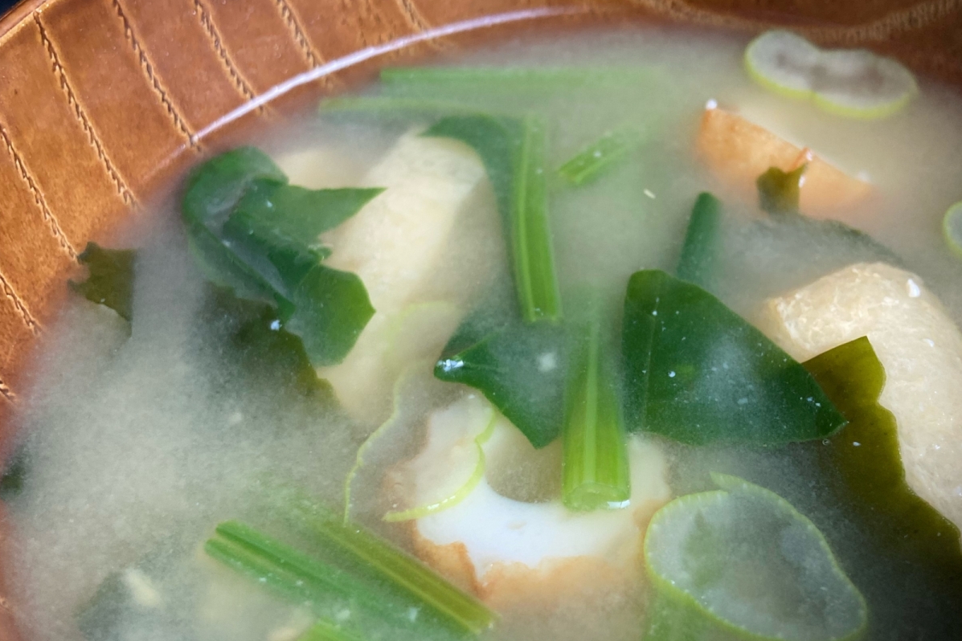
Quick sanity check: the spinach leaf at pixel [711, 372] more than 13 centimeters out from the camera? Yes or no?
Yes.

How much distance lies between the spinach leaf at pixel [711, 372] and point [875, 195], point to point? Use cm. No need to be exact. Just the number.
4

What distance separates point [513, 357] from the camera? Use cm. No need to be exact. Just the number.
22

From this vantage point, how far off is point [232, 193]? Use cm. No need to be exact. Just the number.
24

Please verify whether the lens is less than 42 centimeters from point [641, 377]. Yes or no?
Yes.

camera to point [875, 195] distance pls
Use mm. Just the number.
241

